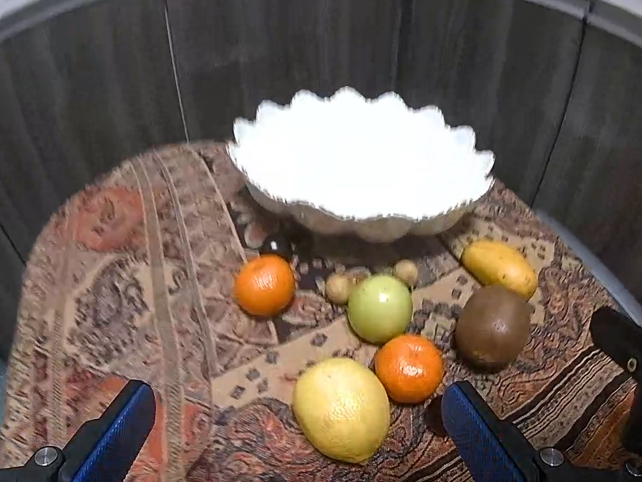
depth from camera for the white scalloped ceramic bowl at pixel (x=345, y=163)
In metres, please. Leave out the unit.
0.408
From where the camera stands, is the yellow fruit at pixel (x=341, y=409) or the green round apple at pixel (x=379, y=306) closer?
yellow fruit
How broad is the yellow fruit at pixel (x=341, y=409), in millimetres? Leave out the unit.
51
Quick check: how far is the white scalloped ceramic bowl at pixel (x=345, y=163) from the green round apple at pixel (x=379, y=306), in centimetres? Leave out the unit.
23.8
